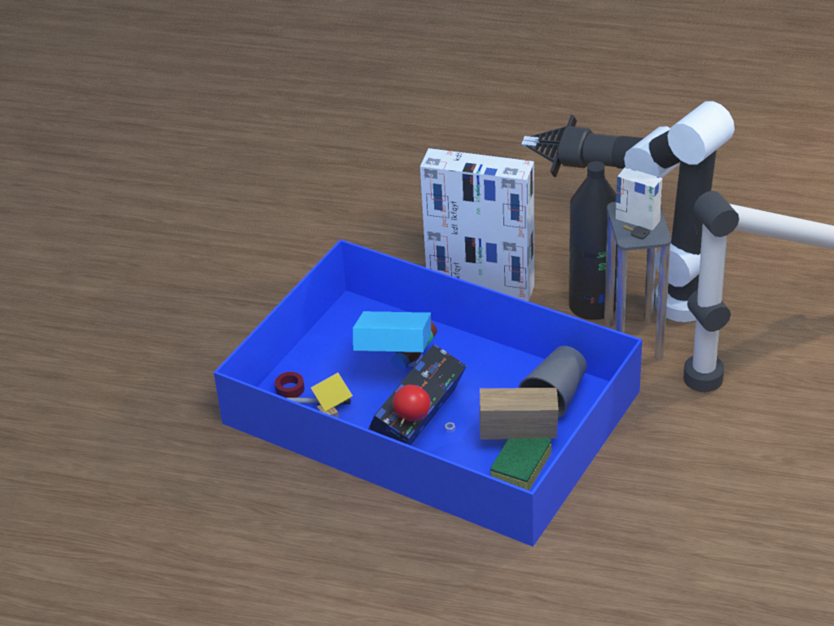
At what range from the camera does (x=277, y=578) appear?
2710 mm

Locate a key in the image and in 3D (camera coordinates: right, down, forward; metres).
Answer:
(638, 231), at (0.368, -0.135, 2.887)

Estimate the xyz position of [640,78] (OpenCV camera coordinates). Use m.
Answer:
(0.480, -0.502, 3.716)

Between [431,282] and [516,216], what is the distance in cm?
19.4

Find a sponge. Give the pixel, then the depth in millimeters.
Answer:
(521, 461), 2825 millimeters

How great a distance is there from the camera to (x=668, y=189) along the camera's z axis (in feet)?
11.209

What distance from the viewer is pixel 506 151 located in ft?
11.615

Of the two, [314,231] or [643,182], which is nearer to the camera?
[643,182]

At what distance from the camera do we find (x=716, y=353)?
2946 mm

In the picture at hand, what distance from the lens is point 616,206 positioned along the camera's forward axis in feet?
9.523

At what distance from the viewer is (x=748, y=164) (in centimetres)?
346.6

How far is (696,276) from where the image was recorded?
307.9cm

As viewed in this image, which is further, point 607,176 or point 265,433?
point 607,176

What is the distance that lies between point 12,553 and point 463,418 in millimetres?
777

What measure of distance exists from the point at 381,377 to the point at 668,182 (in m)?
0.777

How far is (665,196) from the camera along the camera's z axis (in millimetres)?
3401

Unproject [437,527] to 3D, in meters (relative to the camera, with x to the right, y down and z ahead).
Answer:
(0.033, 0.344, 2.774)

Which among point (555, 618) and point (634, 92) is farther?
point (634, 92)

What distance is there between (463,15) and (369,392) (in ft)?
4.102
